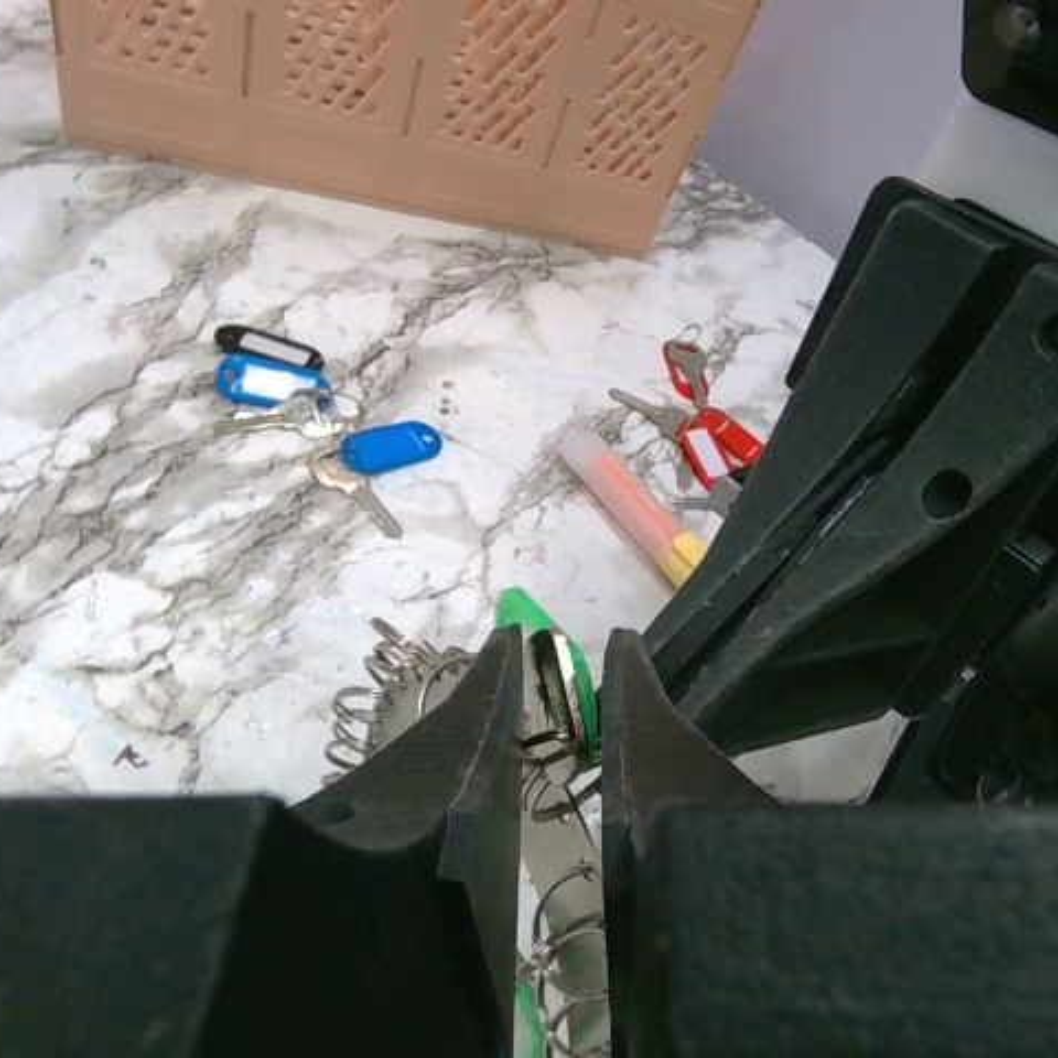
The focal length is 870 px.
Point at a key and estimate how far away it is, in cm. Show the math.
Position in the image: (325, 463)
Edge pixels: (314, 457), (402, 527)
Apparent size = √((402 - 314)² + (527 - 457)²) = 112 px
Actual size ≈ 4.9 cm
Depth = focal length × actual size / apparent size = 870 × 4.9 / 112 = 38.1 cm
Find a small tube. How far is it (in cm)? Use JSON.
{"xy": [649, 523], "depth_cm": 40.2}
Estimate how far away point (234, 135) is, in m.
0.446
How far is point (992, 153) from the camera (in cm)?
16.5
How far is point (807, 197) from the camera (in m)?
0.676
